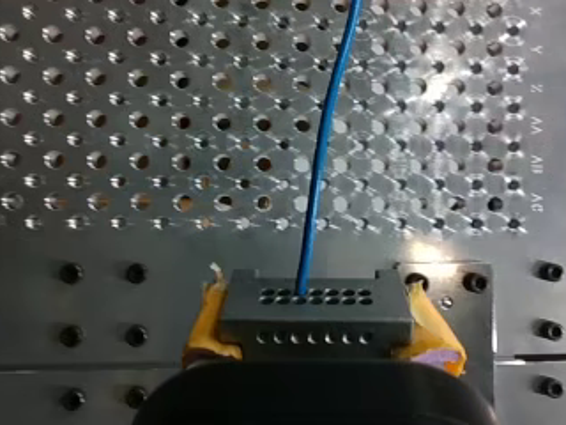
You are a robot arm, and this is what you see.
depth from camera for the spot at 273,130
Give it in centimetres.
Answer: From where the picture was taken, the spot at 273,130 is about 27.0 centimetres away.
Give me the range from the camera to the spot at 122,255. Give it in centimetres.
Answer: The depth of the spot at 122,255 is 26.5 centimetres.
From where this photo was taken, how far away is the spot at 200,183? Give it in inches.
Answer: The estimated depth of the spot at 200,183 from the camera is 10.6 inches.
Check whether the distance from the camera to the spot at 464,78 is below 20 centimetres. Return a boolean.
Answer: False
